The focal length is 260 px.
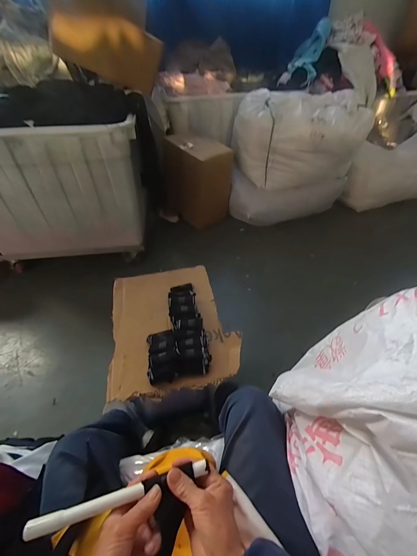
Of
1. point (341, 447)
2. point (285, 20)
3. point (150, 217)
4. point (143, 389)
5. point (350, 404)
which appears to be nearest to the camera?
point (350, 404)

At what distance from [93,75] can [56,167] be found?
3.374 feet

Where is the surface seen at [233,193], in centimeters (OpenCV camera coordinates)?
(15.8, -52.3, 161.9)

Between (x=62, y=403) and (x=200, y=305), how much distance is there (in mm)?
666

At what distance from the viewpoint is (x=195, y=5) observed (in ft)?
5.802

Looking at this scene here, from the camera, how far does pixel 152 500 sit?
0.318m

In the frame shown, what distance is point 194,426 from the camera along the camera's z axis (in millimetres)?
819

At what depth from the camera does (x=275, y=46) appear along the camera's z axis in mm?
2074

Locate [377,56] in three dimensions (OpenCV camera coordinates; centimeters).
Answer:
(113.6, -148.8, 175.2)

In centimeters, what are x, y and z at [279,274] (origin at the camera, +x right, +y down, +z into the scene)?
(42.8, -1.9, 156.3)

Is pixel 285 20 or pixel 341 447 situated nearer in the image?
pixel 341 447

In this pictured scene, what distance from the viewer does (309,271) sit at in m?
1.539

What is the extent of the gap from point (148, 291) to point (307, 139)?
3.768ft

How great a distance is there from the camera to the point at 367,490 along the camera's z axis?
0.315 meters

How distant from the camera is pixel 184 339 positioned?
72.0cm

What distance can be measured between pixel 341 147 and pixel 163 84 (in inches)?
50.68

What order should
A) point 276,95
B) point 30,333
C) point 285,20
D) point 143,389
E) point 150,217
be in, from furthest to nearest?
1. point 285,20
2. point 150,217
3. point 276,95
4. point 30,333
5. point 143,389

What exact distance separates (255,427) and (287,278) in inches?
46.15

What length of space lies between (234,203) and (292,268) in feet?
1.732

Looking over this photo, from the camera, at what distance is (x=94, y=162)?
1034 mm

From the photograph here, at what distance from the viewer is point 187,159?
1438 millimetres

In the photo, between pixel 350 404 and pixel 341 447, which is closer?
pixel 350 404

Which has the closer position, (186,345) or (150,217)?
(186,345)
